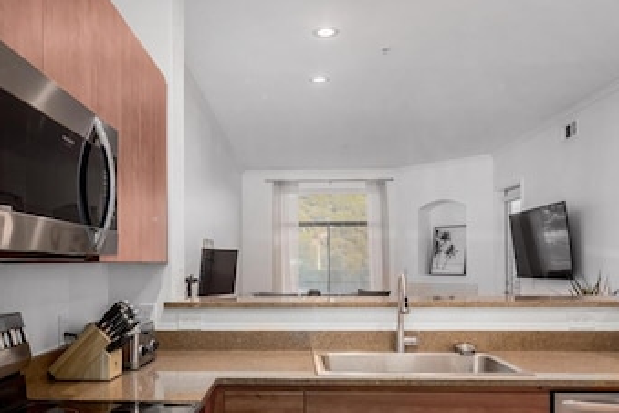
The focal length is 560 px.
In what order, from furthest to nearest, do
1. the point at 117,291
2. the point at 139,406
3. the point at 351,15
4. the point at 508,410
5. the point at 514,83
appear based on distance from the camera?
the point at 514,83
the point at 351,15
the point at 117,291
the point at 508,410
the point at 139,406

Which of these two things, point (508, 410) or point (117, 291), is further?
point (117, 291)

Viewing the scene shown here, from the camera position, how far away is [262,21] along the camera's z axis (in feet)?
11.4

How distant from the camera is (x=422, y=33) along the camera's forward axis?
3.77 meters

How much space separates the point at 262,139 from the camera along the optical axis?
262 inches

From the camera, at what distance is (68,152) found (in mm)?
1230

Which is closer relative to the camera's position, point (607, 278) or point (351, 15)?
point (351, 15)

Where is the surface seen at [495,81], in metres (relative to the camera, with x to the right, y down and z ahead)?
(1.46, -0.98, 4.77)

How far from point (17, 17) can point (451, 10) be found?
282cm

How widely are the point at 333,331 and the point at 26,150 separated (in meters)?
1.76

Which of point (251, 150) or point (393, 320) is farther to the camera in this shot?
point (251, 150)

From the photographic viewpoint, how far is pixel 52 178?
1149 millimetres

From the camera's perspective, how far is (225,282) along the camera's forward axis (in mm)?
4316

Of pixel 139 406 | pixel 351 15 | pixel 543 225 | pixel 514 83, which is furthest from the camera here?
pixel 543 225

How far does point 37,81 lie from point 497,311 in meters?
2.14

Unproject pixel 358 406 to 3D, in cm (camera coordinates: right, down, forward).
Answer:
(17, 72, 198)

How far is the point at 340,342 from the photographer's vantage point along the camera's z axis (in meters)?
2.53

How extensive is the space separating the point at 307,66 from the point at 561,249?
3.13m

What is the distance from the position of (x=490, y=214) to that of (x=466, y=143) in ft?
4.05

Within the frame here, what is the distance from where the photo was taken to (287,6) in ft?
10.8

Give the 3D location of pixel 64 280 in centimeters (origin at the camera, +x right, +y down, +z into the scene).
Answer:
(-91, 27, 200)

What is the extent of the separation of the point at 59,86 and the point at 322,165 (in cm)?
714

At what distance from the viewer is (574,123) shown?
560cm
